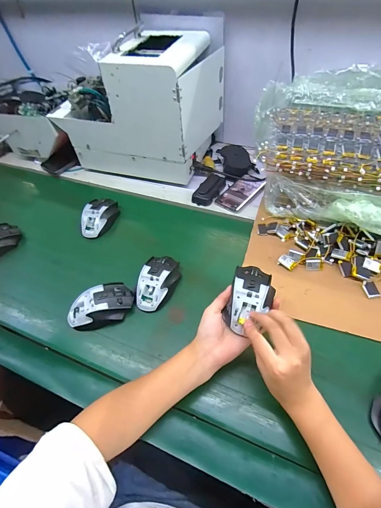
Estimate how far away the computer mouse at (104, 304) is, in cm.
50.1
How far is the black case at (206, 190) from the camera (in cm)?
69.1
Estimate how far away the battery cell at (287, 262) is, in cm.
53.8
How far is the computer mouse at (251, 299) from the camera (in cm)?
42.2
